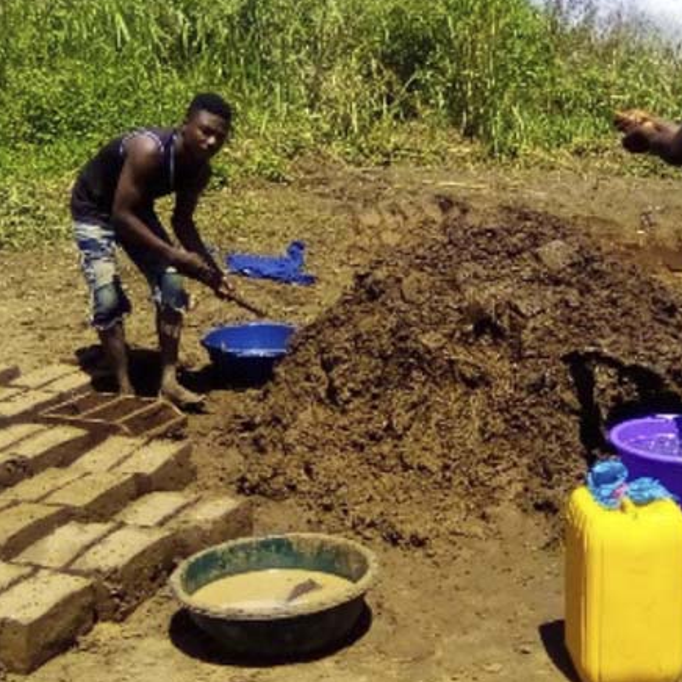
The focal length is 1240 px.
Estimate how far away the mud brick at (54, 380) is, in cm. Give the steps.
Edge pixels: (10, 383), (89, 382)
Actual span ≈ 33.9 cm
Apparent span = √((89 - 10)² + (383 - 382)²) = 79 px
Depth = focal length × actual span / apparent span = 1240 × 33.9 / 79 = 532.1 cm
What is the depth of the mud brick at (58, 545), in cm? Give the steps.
Edge pixels: (12, 560), (115, 524)
Actual span ≈ 34.5 cm
Apparent span = √((115 - 12)² + (560 - 524)²) = 109 px
Depth = focal length × actual span / apparent span = 1240 × 34.5 / 109 = 392.5 cm
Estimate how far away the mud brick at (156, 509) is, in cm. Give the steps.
Edge pixels: (115, 520), (198, 498)
Actual span ≈ 29.6 cm
Apparent span = √((198 - 115)² + (520 - 498)²) = 86 px
Depth = focal length × actual span / apparent span = 1240 × 29.6 / 86 = 426.8 cm
